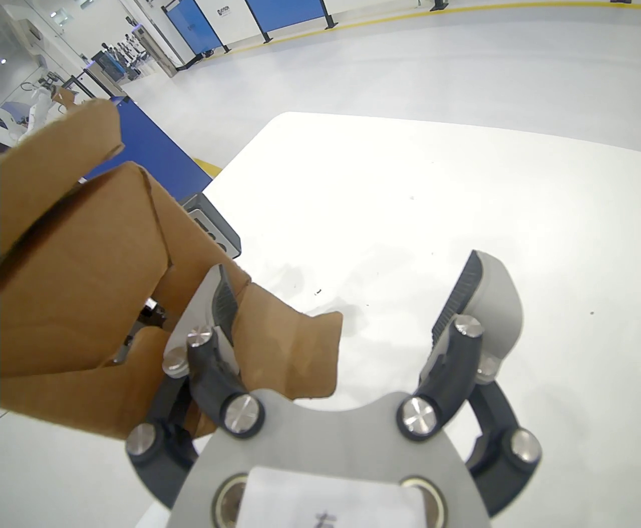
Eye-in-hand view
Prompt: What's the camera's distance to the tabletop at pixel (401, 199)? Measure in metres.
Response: About 0.4m.

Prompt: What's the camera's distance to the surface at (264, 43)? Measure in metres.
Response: About 3.6m.

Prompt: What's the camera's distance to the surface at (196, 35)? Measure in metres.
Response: About 4.0m.

